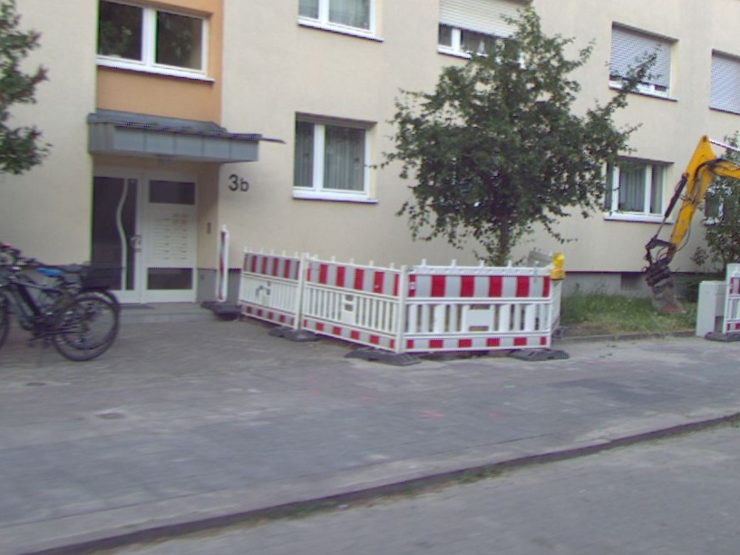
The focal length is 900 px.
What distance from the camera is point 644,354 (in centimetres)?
1186

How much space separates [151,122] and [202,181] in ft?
8.02

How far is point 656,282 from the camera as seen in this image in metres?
20.9

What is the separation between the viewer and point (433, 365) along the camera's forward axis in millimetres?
10094

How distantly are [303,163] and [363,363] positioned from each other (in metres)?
6.43

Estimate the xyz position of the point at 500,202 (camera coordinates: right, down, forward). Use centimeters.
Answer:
(199, -110, 1385)

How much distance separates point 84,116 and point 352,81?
4748 millimetres

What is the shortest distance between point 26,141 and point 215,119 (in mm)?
4110

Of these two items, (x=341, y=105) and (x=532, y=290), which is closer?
(x=532, y=290)

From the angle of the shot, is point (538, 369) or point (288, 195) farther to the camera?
point (288, 195)

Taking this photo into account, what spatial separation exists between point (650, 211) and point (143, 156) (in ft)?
40.3

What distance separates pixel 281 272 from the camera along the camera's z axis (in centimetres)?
1246

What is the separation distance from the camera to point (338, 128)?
1598 centimetres

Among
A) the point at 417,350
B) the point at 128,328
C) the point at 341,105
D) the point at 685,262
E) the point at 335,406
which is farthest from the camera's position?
the point at 685,262

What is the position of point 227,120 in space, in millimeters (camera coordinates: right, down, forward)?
(-2246, -2367, 14022)

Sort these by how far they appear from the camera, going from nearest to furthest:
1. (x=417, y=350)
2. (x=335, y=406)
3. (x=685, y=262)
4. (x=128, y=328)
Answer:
(x=335, y=406), (x=417, y=350), (x=128, y=328), (x=685, y=262)

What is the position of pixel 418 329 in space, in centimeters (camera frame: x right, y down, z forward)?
(68, 70, 1261)

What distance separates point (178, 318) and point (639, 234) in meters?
11.5

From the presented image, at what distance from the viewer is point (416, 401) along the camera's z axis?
8.01 m

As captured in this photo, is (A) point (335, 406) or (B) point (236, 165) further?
(B) point (236, 165)

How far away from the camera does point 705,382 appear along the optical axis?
32.2 ft

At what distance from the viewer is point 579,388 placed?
8.93 m

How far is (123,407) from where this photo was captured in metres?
7.08
